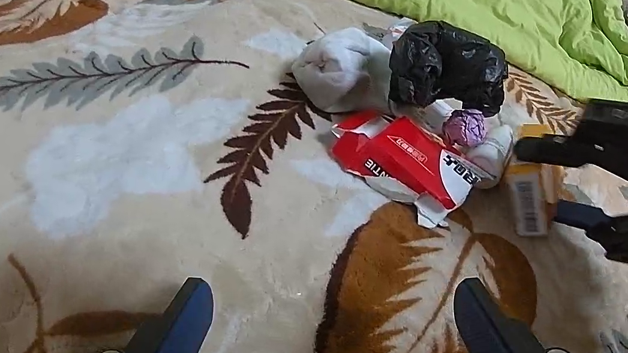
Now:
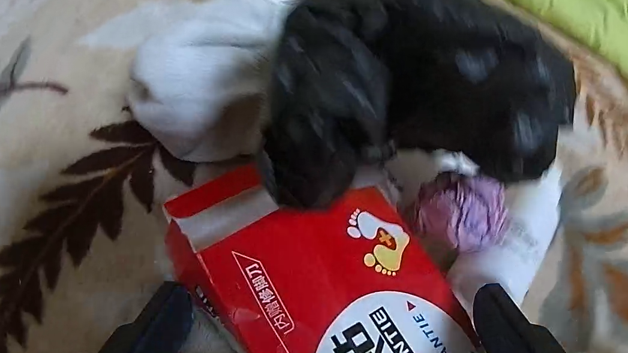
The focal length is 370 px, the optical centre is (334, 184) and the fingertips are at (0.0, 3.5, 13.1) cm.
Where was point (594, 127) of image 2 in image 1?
[533, 116]
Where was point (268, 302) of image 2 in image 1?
[412, 151]
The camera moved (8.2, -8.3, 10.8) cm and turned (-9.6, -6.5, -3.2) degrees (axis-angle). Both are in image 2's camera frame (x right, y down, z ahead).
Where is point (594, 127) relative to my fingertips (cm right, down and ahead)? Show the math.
Same point in image 1: (533, 116)
Lens distortion: large, but it mostly cancels out here
With the camera's turn undone = (533, 116) rotated by (9.6, 6.5, 3.2) degrees = (608, 56)
Shift in y = 56 - 127 = -71 px
Pixels from centre = 56 - 184 = -128 px
Depth = (focal length * move down - pixels from centre * move ahead) / shift = (370 * (-8.3) - (-128) * 10.8) / (-71) = (-3071 - (-1382.4)) / (-71) = -1688.6 / (-71) = 23.8 cm
Right of the camera: about 20.6 cm
Down from the camera: about -4.5 cm
From the fingertips = (right, down, depth) - fingertips = (20.6, -4.5, 23.8) - (0.0, 3.5, 13.1) = (20.6, -8.0, 10.7) cm
Between the fingers? no
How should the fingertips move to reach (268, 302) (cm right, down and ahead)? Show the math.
Same point in image 1: (412, 151)
Lens distortion: small
With the camera's turn undone = (412, 151) rotated by (9.6, 6.5, 3.2) degrees = (464, 91)
Shift in y = 91 - 302 = -211 px
Pixels from centre = 91 - 184 = -93 px
Depth = (focal length * move down - pixels from centre * move ahead) / shift = (370 * (-8.3) - (-93) * 10.8) / (-211) = (-3071 - (-1004.4)) / (-211) = -2066.6 / (-211) = 9.8 cm
Right of the camera: about -1.8 cm
Down from the camera: about 3.3 cm
From the fingertips = (right, down, depth) - fingertips = (-1.8, 3.3, 9.8) - (0.0, 3.5, 13.1) = (-1.8, -0.2, -3.3) cm
Between the fingers? maybe
